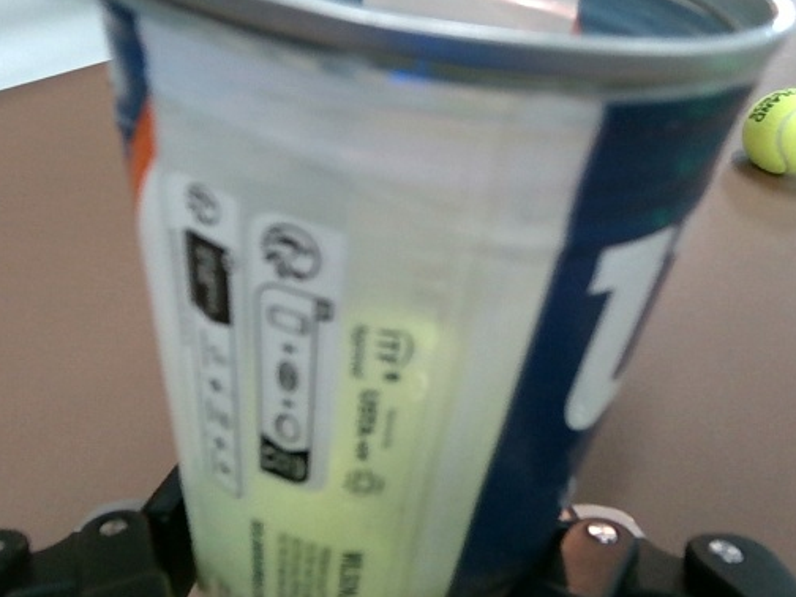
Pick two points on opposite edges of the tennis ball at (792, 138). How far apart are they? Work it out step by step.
Actual size ≈ 6.8 cm
Edges: (789, 89), (795, 174)
Size in the image = sqrt((795 - 789)^2 + (174 - 89)^2) = 85 px
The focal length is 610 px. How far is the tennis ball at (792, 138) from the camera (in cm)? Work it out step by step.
Depth = focal length * actual size / size in the image = 610 * 6.8 / 85 = 48.8 cm
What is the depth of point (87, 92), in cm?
45.4
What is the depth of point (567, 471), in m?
0.097
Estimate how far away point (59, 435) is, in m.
0.244
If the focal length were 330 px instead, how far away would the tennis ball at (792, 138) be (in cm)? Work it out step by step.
Depth = focal length * actual size / size in the image = 330 * 6.8 / 85 = 26.4 cm
